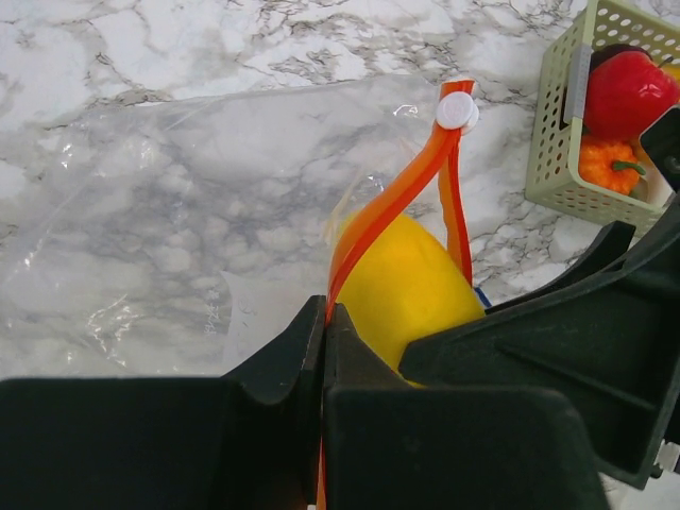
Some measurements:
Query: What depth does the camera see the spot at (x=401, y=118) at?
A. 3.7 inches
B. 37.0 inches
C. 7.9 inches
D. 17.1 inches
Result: D
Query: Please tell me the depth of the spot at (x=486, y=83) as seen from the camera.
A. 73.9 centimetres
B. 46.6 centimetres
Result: B
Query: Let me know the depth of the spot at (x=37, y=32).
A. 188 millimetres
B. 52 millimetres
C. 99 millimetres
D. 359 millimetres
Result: D
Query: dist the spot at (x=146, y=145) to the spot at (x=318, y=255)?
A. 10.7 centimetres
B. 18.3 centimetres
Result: B
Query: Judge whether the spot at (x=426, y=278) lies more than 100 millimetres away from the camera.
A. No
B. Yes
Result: B
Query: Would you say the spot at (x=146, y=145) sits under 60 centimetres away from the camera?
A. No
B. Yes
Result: B
